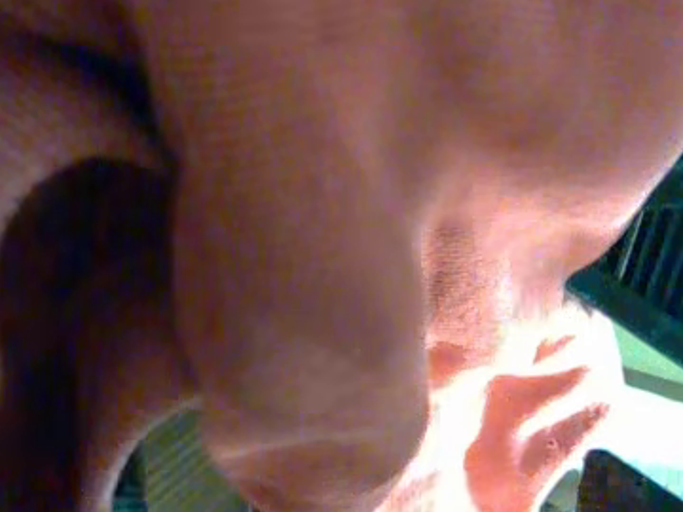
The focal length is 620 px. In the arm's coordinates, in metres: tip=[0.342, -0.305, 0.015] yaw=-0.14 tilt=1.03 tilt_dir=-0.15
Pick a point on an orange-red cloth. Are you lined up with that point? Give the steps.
Orange-red cloth: at (321, 209)
Spot straight below the gripper: (356, 484)
Offset right in the picture: about -0.007 m
Offset up in the picture: about 0.048 m
Picture right, in the arm's axes = (cos(yaw), sin(yaw)) = (cos(-0.14), sin(-0.14)) = (0.990, -0.140)
Picture up, in the arm's axes = (-sin(yaw), cos(yaw)) = (0.140, 0.990)
Move = offset right * picture right + offset up * picture up = -0.007 * (0.990, -0.140) + 0.048 * (0.140, 0.990) = (0.000, 0.049) m
New position = tip + move = (0.342, -0.305) + (0.000, 0.049) = (0.342, -0.256) m
Distance to move = sqrt(0.000^2 + 0.049^2) = 0.049 m
Lined up (within 0.02 m)? 0.049 >= 0.02, so no
